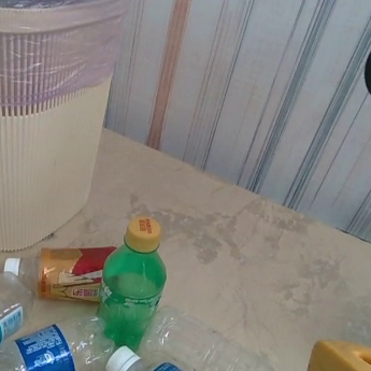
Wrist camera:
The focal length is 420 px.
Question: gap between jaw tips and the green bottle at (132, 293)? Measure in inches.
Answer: 11.7 inches, roughly.

